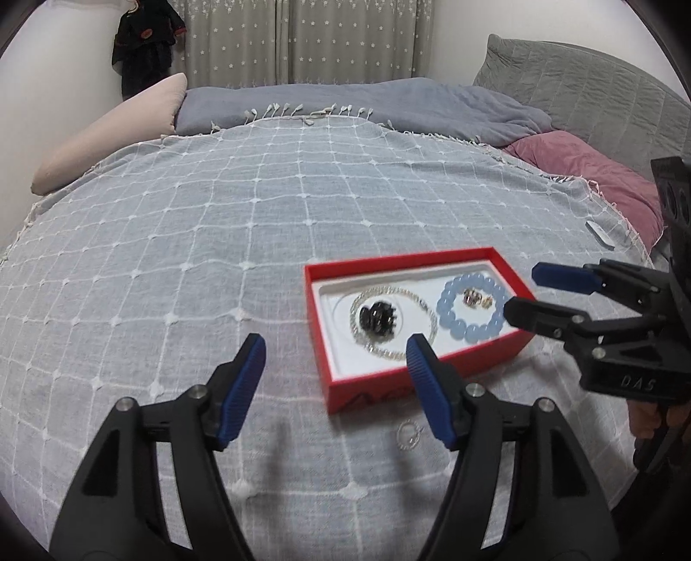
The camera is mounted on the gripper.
In this photo, does the point at [392, 200] lie less than 0.24 metres from the point the shot was taken from?
[A] Yes
[B] No
=> [B] No
In this photo, does the point at [299, 256] lie less than 0.6 metres from the point the shot was taken from?
[A] No
[B] Yes
=> [B] Yes
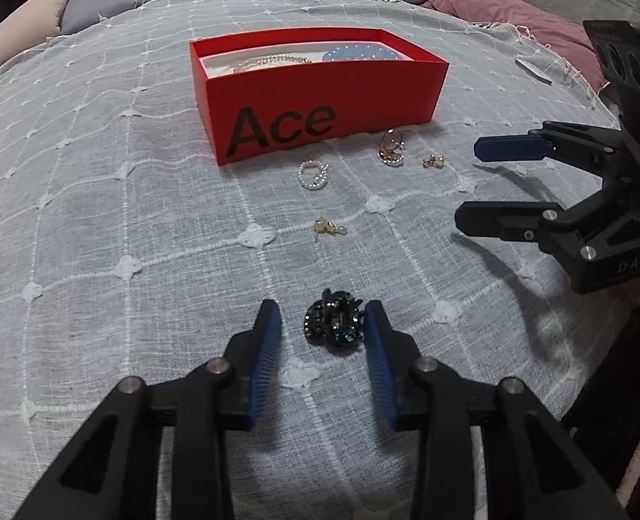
In this photo, does the point at [558, 131] lie less than 0.27 metres from the point the shot was taken from?
[A] Yes
[B] No
=> [A] Yes
In this photo, does the point at [373, 318] lie less than 0.3 metres from the point the shot was taken from?
[A] No
[B] Yes
=> [B] Yes
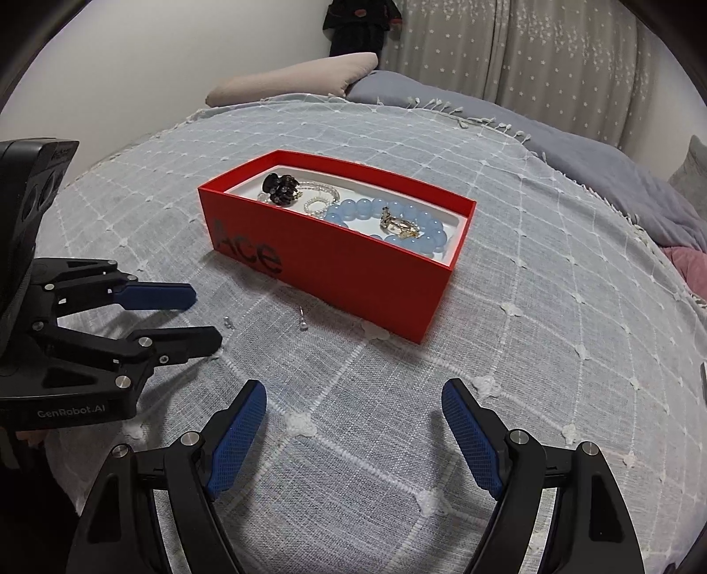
In this photo, does the point at [322, 215] lie less than 0.08 metres from the point the shot was taken from?
[A] Yes
[B] No
=> [B] No
In this photo, does the point at [465, 278] lie less than 0.3 metres from the point the shot was taken from?
[A] Yes
[B] No
=> [A] Yes
